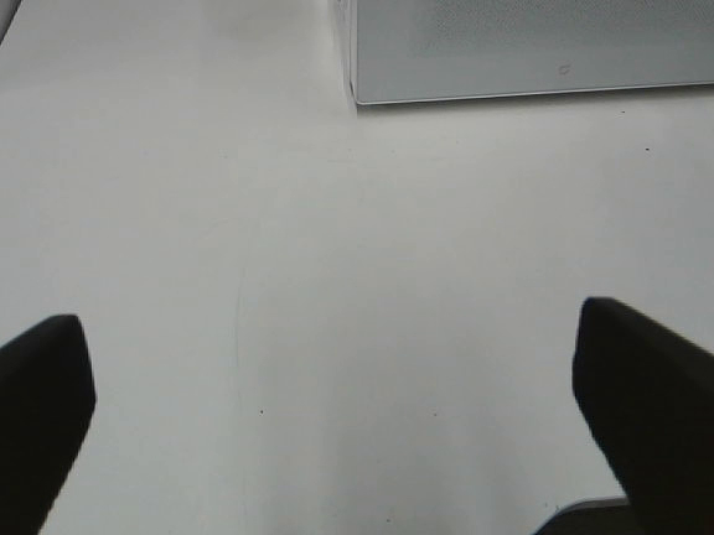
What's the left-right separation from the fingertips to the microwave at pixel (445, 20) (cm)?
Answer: 9.0 to the right
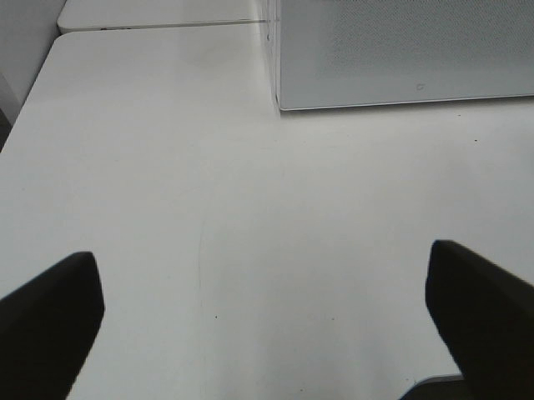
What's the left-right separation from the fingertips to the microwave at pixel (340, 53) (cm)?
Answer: 9.0 to the right
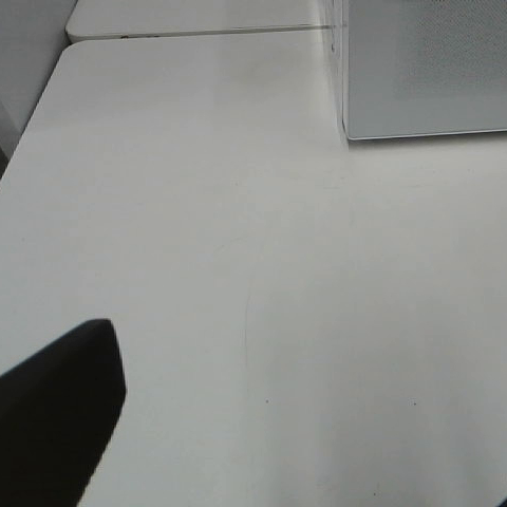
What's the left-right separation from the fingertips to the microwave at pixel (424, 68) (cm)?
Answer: 9.0 to the right
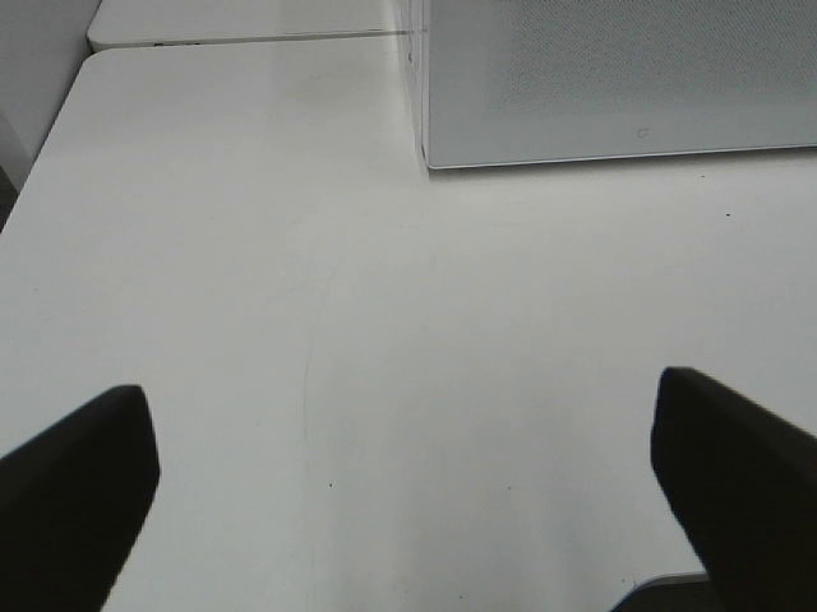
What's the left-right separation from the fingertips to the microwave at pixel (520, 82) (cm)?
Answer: 9.0 to the right
